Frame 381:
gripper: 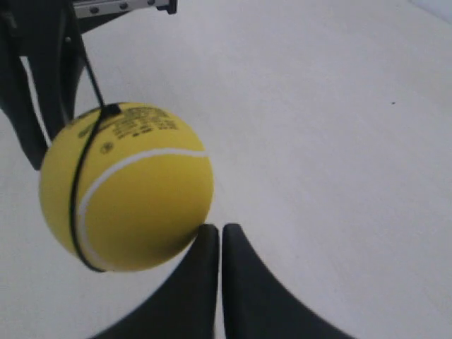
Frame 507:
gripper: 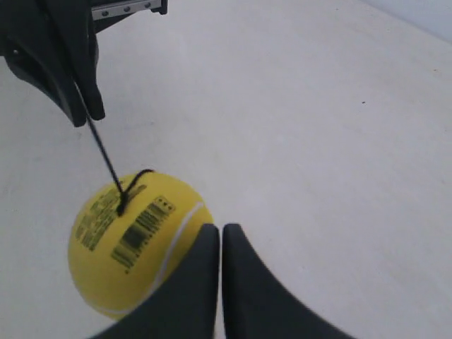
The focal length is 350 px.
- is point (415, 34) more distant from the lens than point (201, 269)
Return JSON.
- {"estimate": true}
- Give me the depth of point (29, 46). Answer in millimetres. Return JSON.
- {"estimate_mm": 158}
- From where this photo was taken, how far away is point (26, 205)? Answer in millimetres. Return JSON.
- {"estimate_mm": 256}
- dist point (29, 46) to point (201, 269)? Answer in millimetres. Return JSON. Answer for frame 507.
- {"estimate_mm": 134}
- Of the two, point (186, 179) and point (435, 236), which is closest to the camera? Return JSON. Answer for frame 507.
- {"estimate": "point (435, 236)"}
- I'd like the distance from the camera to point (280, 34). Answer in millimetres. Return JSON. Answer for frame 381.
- {"estimate_mm": 376}
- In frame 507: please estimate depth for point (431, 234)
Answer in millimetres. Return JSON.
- {"estimate_mm": 210}
